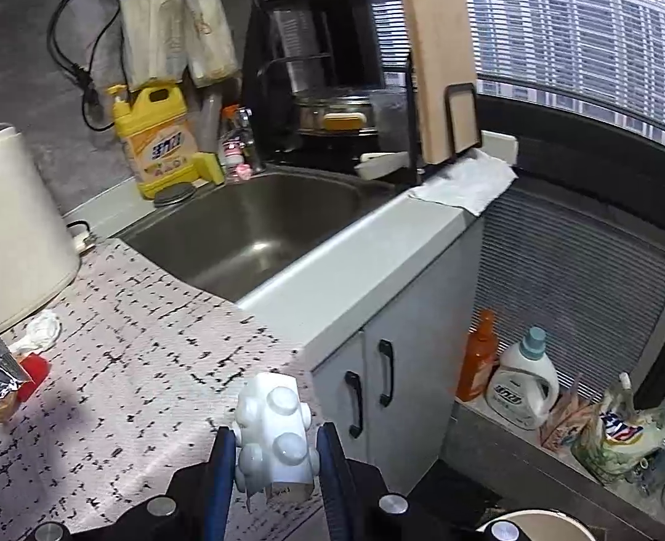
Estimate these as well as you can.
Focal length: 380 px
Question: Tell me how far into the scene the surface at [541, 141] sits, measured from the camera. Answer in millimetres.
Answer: About 561 mm.

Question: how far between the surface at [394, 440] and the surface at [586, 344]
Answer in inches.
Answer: Approximately 19.0 in.

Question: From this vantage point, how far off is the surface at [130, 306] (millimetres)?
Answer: Approximately 374 mm.

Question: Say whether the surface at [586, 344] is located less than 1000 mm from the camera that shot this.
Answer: Yes.

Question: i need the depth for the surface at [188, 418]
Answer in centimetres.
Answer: 24.9 cm or so.

